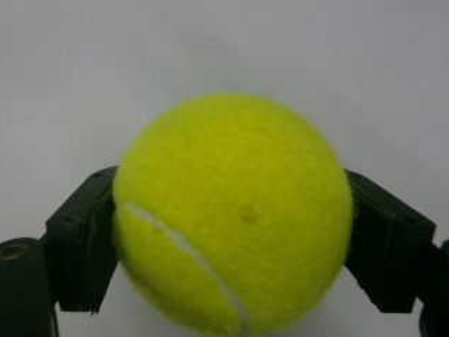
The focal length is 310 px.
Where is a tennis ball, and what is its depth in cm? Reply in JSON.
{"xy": [230, 193], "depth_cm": 6.7}
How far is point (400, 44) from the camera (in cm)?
17.6
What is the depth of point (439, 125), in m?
0.163
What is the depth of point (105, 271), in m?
0.077
